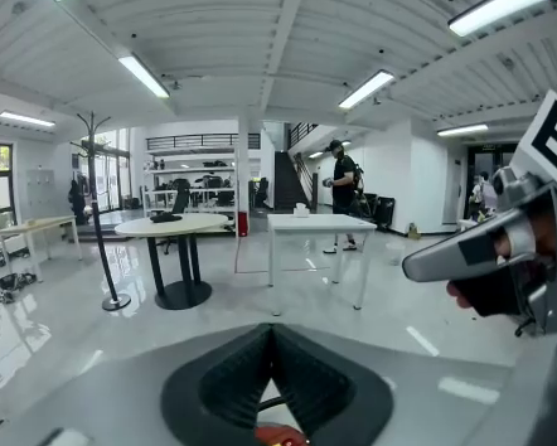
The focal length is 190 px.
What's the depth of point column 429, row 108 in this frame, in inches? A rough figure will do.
Approximately 119 in.
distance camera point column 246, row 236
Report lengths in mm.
Estimated at 3841 mm.
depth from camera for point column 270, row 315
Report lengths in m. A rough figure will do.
1.40 m, roughly.
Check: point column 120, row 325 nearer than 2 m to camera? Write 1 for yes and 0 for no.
1
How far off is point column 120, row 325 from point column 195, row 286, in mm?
Looks like 791 mm.
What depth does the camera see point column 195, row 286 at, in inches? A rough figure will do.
Roughly 69 in from the viewpoint.
